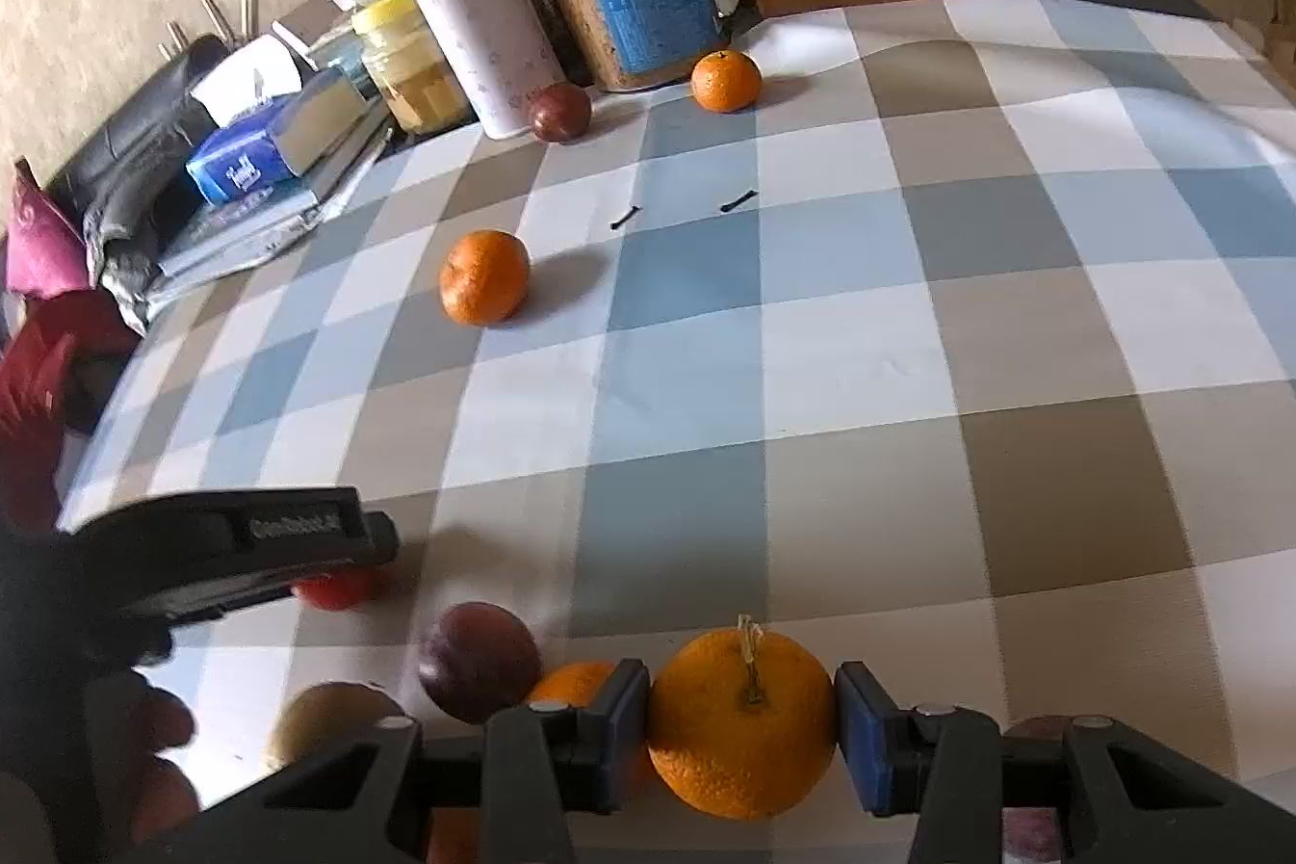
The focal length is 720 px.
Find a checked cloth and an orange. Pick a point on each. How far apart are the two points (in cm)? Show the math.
Checked cloth: pixel (1067, 380), depth ≈ 21.9 cm
Orange: pixel (740, 733), depth ≈ 11.7 cm
Gap across the image ≈ 13.3 cm
Depth gap = 21.9 - 11.7 = 10.2 cm
Total distance = √(gap across the image² + depth gap²) = √(13.3² + 10.2²) = 16.8 cm
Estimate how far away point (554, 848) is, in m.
0.061
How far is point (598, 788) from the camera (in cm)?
9.2
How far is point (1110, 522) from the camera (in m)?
0.192
